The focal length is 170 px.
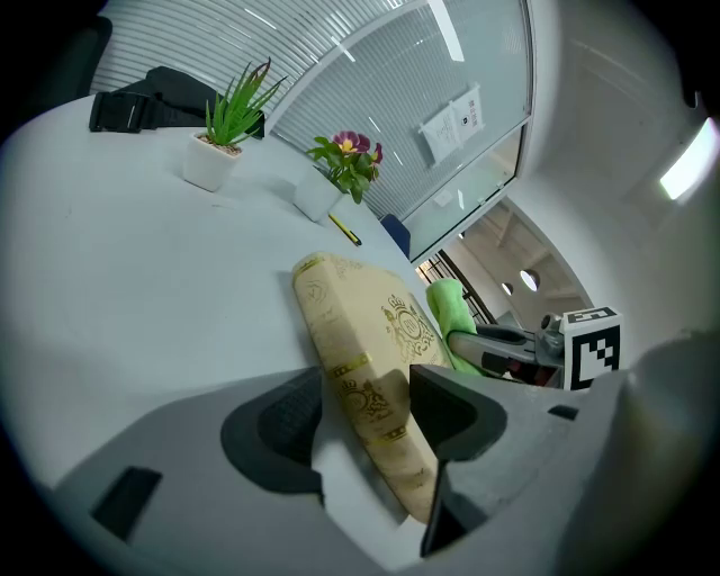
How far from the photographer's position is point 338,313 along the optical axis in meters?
0.11

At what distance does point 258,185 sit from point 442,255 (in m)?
2.83

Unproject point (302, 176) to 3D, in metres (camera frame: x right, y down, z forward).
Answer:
(-0.152, -0.277, 0.373)

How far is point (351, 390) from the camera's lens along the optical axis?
0.305ft

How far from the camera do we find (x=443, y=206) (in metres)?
1.54

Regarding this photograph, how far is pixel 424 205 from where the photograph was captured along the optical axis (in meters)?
1.22

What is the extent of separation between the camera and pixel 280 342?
0.10 meters

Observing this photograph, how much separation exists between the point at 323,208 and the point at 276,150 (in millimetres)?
351

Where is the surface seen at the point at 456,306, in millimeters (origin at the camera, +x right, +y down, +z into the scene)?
(117, 26, 194)

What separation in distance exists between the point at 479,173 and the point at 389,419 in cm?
201.1

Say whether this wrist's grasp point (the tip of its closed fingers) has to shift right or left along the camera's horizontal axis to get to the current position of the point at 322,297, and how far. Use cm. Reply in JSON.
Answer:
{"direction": "left", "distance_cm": 3.6}

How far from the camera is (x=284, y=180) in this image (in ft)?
0.92

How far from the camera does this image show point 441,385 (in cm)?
6.3

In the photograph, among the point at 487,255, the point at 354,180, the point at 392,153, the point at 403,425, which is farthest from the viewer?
the point at 487,255

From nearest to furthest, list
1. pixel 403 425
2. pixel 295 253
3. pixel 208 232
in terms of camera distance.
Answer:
pixel 403 425
pixel 208 232
pixel 295 253

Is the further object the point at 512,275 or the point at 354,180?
the point at 512,275

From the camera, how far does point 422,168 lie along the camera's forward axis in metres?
0.91

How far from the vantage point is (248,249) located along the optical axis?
0.13 metres

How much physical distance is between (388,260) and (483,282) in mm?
4401

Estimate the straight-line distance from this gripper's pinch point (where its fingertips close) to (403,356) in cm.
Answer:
2.5

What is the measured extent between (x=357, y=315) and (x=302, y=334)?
0.04 metres

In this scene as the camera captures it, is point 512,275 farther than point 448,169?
Yes

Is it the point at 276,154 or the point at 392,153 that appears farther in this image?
the point at 392,153

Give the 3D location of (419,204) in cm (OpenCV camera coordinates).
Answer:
(44.3, -63.3, 121.0)

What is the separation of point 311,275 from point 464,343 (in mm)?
179

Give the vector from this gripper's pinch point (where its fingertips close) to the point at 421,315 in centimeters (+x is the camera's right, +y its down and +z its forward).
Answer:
(6.5, -1.6, 9.2)

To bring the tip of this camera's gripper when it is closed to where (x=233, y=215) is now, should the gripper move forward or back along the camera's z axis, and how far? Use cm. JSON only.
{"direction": "forward", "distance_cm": 2.7}
